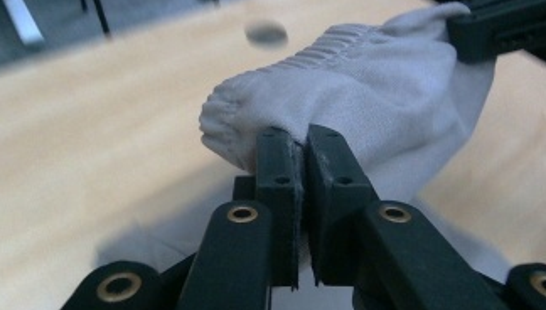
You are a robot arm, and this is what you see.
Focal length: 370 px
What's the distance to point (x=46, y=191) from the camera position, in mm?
271 mm
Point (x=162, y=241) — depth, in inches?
10.1 in
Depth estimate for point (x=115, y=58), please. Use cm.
37.6 cm
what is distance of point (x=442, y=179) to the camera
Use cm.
31.5 cm
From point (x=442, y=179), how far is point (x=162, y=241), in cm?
23.2 cm
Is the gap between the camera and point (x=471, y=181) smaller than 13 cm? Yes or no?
no
